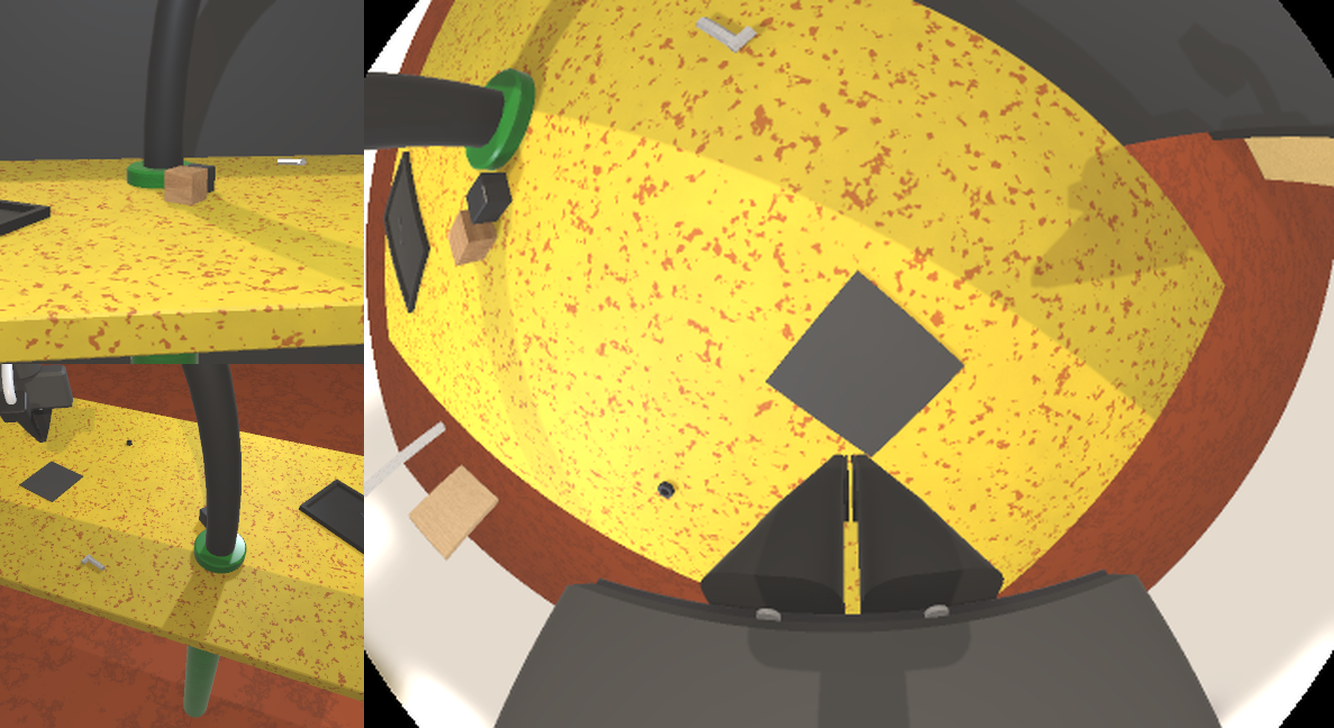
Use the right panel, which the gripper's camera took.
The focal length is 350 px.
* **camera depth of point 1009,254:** 19.2 centimetres
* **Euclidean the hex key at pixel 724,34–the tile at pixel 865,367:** 22.9 centimetres
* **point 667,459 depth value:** 24.7 centimetres
